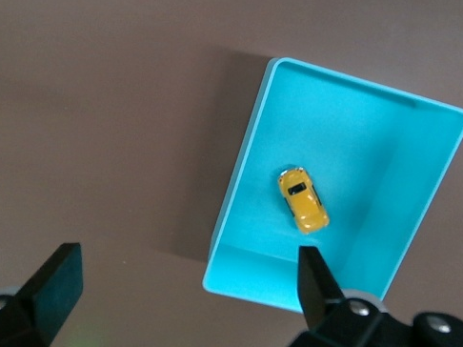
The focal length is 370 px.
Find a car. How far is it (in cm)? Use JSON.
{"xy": [303, 200], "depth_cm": 52.6}
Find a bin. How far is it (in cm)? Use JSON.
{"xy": [368, 166], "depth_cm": 55.0}
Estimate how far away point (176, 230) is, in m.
0.577
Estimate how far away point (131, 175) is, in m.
0.552
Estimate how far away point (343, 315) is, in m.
0.102
